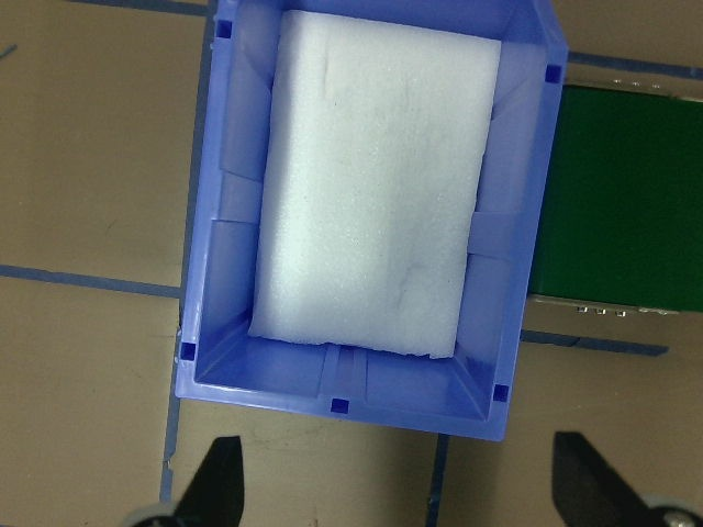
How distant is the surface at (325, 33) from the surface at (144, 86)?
16.1 centimeters

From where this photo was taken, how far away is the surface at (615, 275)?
36.6 centimeters

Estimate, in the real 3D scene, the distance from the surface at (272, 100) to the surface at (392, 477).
33.7 centimeters

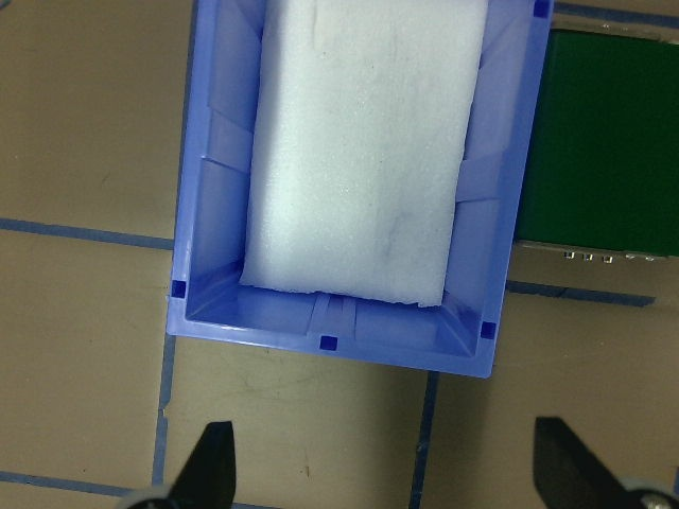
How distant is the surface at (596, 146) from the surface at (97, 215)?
40.9 centimeters

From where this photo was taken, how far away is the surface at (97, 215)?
43.4 centimeters

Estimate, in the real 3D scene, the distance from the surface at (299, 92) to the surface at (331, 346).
20.7 centimeters

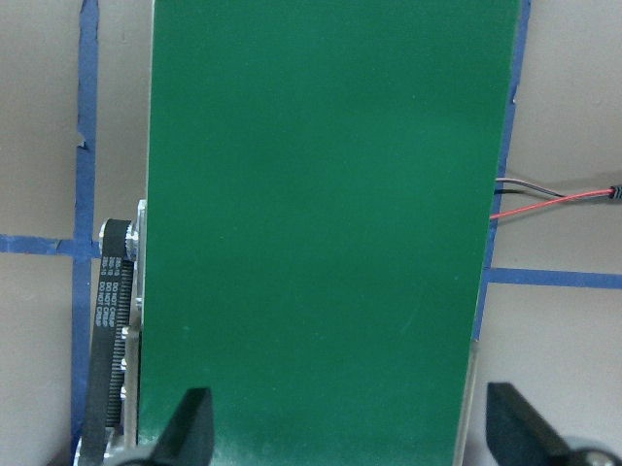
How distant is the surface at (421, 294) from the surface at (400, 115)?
8.0 centimeters

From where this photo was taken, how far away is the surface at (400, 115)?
19.1 centimeters

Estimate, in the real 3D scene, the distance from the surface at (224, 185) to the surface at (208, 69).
4.6 centimeters

